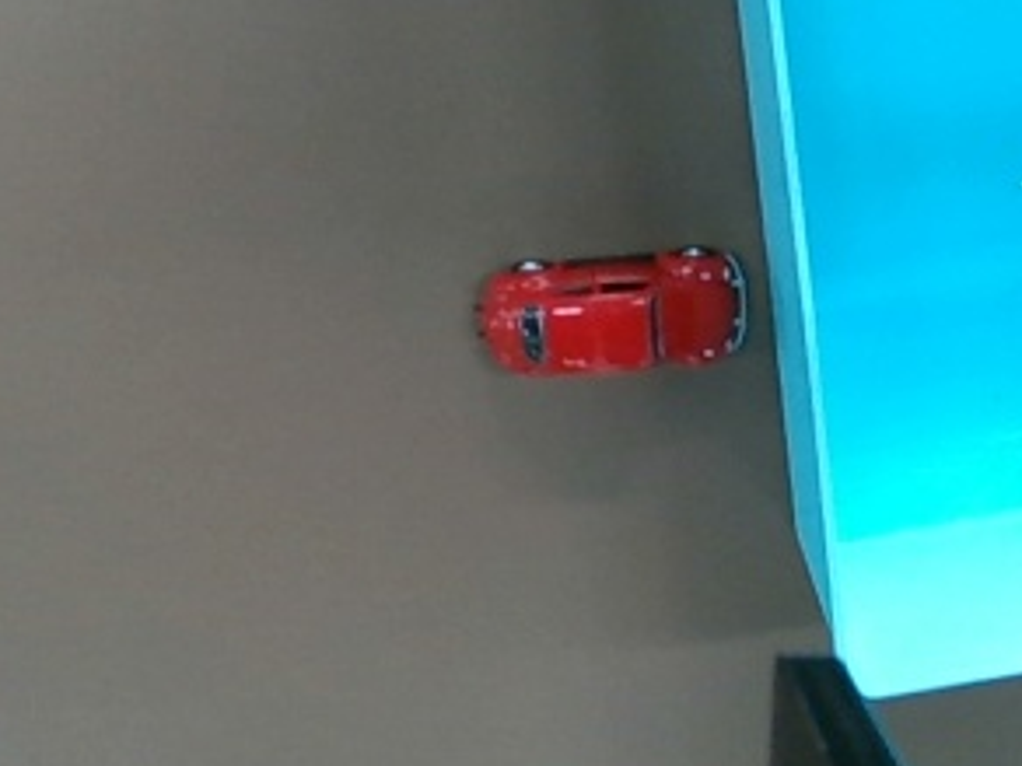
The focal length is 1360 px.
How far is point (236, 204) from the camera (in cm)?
55.4
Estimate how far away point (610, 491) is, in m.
0.59
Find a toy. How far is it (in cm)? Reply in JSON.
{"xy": [614, 313], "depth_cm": 53.9}
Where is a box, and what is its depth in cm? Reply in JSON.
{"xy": [785, 229], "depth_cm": 50.1}
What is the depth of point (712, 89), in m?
0.55
